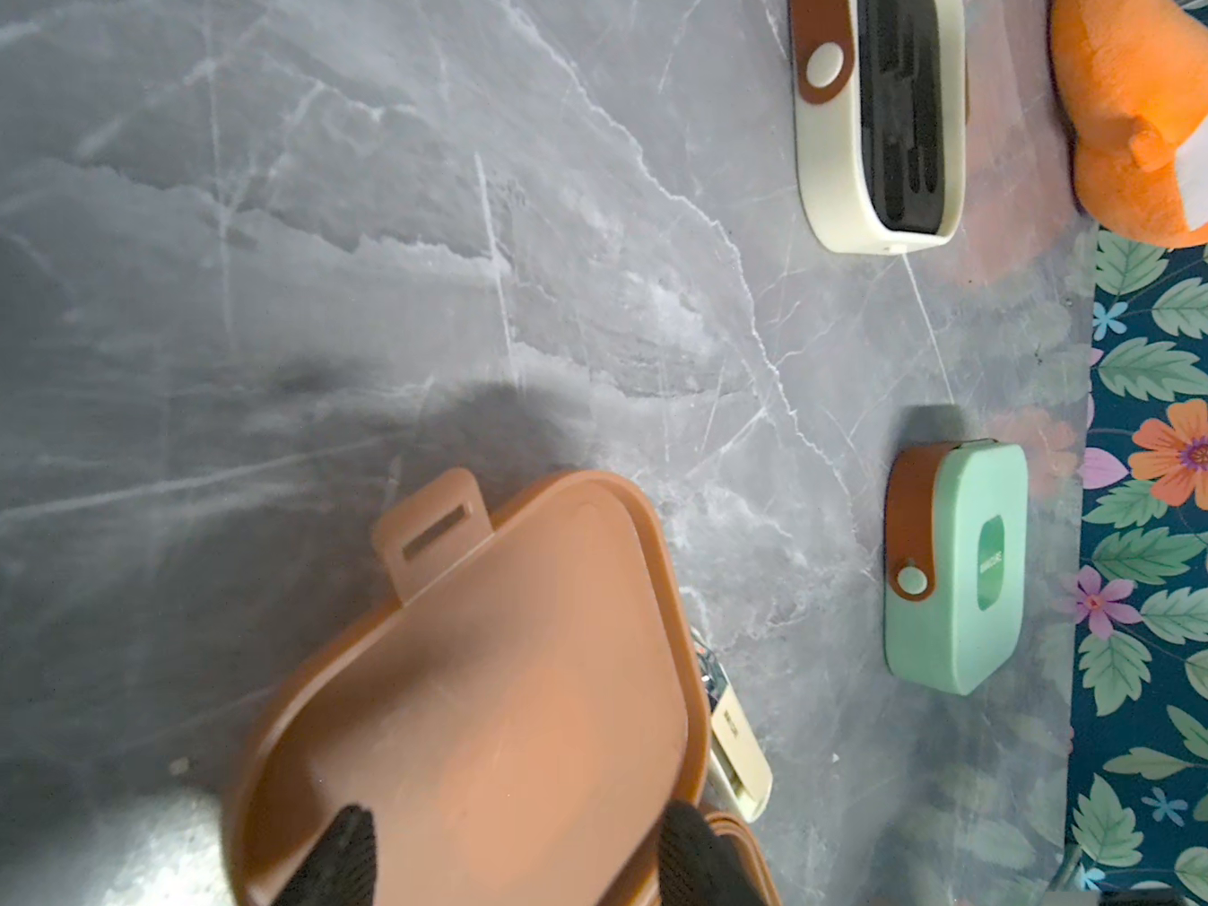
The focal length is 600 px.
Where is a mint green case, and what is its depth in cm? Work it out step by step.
Position in the image: (948, 633)
Endpoints: (950, 692), (960, 445)
Apparent span = √((960 − 950)² + (692 − 445)²) = 247 px
Real span ≈ 10.4 cm
Distance = focal length × real span / apparent span = 600 × 10.4 / 247 = 25.3 cm
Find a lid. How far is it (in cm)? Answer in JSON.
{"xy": [499, 711], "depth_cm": 13.1}
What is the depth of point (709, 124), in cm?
18.5
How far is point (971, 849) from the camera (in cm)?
38.6
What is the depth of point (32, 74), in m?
0.09
